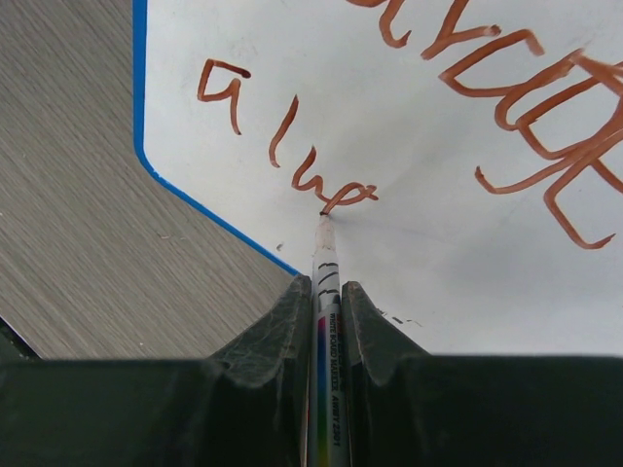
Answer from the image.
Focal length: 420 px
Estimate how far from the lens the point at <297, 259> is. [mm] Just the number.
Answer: 227
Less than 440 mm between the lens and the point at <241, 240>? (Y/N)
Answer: Y
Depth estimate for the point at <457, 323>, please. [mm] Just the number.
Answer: 202
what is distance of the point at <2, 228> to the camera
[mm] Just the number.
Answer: 266
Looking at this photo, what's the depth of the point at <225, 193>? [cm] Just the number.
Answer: 21.5
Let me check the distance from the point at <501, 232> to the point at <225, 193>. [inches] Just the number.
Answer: 5.2
